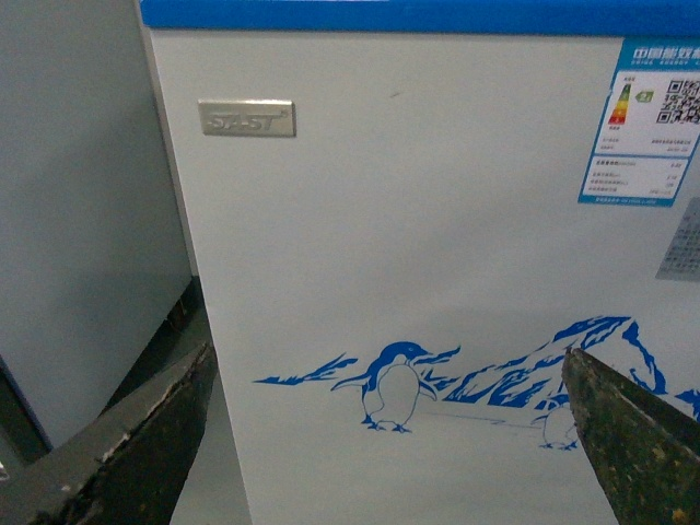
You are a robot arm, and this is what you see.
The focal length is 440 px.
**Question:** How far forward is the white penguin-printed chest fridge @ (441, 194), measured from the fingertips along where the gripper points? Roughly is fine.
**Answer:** around 9 in

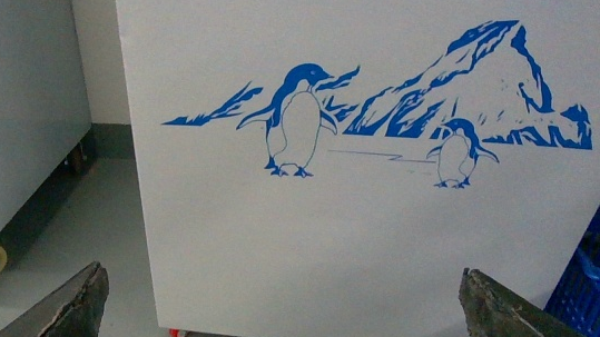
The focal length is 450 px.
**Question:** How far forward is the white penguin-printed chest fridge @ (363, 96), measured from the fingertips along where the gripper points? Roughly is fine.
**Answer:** around 13 in

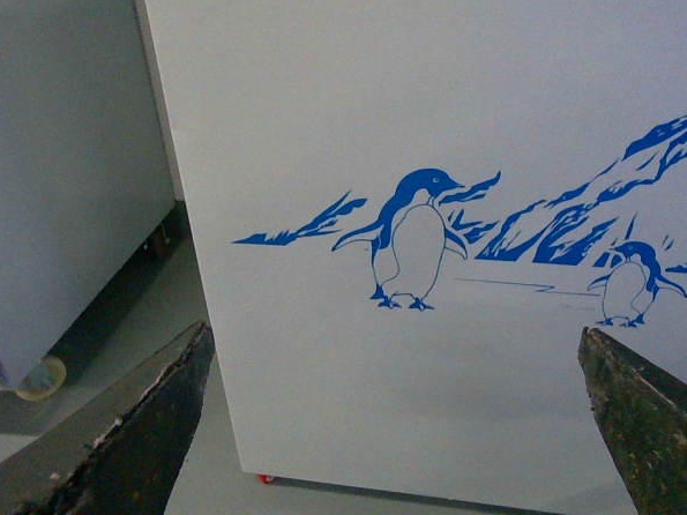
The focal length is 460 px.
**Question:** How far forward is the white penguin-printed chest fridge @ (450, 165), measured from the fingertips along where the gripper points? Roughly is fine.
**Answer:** around 9 in

